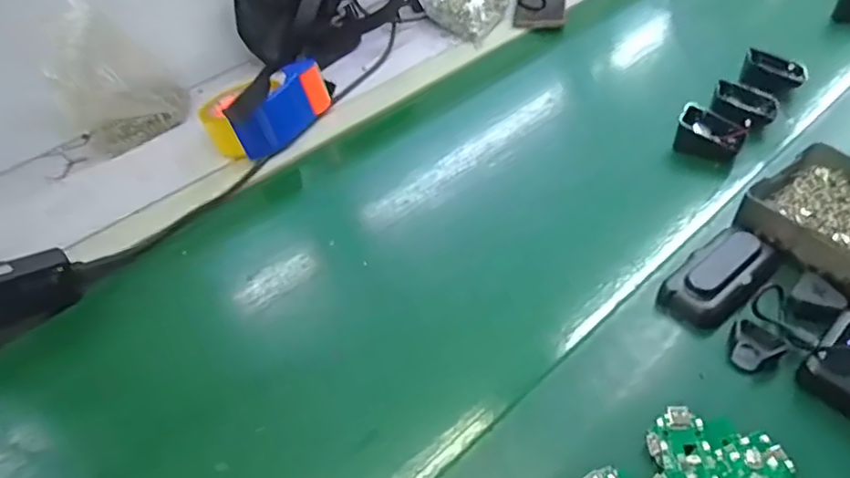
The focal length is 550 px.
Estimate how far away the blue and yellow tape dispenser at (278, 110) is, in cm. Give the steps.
Opposite edges: (210, 137), (326, 87)
Physical size ≈ 15.9 cm
Size in pixels = √((326 - 210)² + (137 - 87)²) = 126 px
Distance from the camera = focal length · physical size / size in pixels = 550 · 15.9 / 126 = 69.4 cm
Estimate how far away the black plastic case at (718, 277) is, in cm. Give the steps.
Opposite edges: (675, 319), (759, 239)
Physical size ≈ 9.7 cm
Size in pixels = √((759 - 675)² + (319 - 239)²) = 116 px
Distance from the camera = focal length · physical size / size in pixels = 550 · 9.7 / 116 = 46.0 cm
